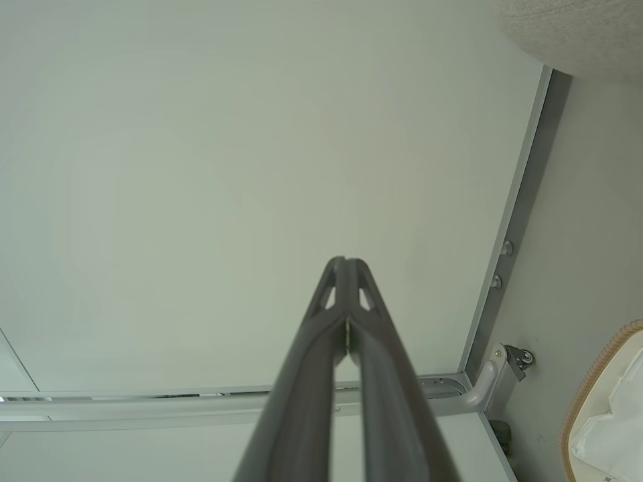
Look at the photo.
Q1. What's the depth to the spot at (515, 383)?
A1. 77.5 cm.

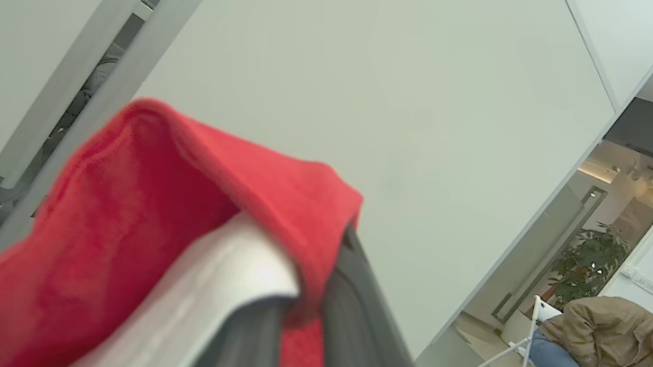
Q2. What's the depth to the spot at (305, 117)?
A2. 65.8 cm.

